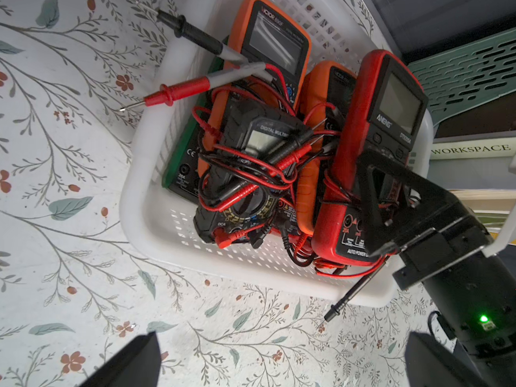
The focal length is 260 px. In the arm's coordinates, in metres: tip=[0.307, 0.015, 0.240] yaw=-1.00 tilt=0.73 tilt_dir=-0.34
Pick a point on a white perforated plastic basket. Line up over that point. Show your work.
White perforated plastic basket: pixel (162, 233)
Where the gripper would land: (184, 264)
Error right in the picture: about -0.011 m
Error up in the picture: about 0.020 m
Picture right, in the arm's axes = (cos(yaw), sin(yaw)) = (cos(-1.00), sin(-1.00)) = (0.540, -0.841)
Picture up, in the arm's axes = (-sin(yaw), cos(yaw)) = (0.841, 0.540)
Move = error right * picture right + error up * picture up = -0.011 * (0.540, -0.841) + 0.020 * (0.841, 0.540) = (0.011, 0.020) m
Target = tip + move = (0.307, 0.015) + (0.011, 0.020) = (0.318, 0.035) m
Length of the move = sqrt(0.011^2 + 0.020^2) = 0.023 m
Lined up before the move (within 0.02 m)? 0.023 >= 0.02, so no
